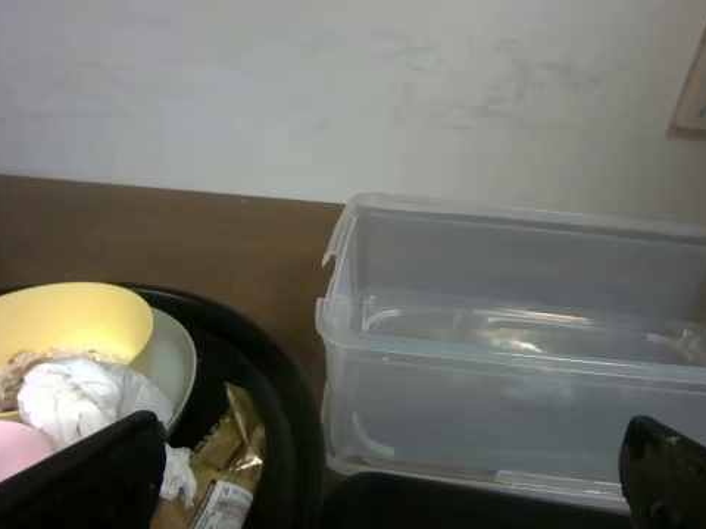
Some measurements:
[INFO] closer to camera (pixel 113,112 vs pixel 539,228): pixel 539,228
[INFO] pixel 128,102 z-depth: 59.0 cm
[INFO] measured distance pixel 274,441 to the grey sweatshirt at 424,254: grey sweatshirt not visible
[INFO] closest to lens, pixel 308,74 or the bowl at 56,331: the bowl at 56,331
